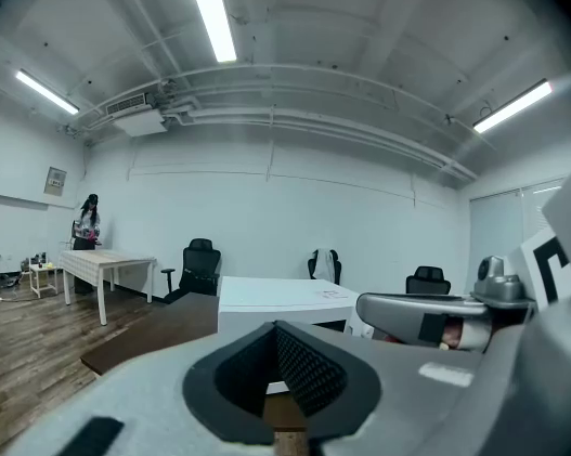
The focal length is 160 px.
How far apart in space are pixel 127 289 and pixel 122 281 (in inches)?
7.13

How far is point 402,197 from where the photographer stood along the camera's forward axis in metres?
2.429

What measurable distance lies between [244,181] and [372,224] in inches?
78.13

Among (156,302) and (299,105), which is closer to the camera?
(156,302)

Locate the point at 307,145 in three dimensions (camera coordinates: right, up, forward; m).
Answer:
(0.347, 1.276, 2.430)

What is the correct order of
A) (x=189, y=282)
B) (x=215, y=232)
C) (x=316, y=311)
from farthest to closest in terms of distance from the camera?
(x=215, y=232), (x=189, y=282), (x=316, y=311)

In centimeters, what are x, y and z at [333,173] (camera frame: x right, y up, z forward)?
(71.5, 81.3, 239.5)

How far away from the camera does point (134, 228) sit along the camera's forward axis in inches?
83.41

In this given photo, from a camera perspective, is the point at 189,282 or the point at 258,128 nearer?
the point at 189,282

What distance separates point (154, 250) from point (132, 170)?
1.643m

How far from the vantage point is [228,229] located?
7.251ft

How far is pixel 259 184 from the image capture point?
2.312 meters

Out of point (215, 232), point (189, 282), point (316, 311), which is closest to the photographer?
point (316, 311)

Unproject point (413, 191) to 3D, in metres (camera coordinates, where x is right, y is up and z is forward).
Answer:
(2.191, 0.665, 2.461)

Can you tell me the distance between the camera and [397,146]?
2040 mm

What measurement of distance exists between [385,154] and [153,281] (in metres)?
4.356

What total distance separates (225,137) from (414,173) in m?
3.255

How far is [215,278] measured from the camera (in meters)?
1.820

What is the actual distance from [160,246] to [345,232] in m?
2.797

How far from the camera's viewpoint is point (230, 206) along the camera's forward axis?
2.250 metres

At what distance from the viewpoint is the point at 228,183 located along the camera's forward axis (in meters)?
2.290

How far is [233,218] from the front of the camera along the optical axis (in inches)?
87.89
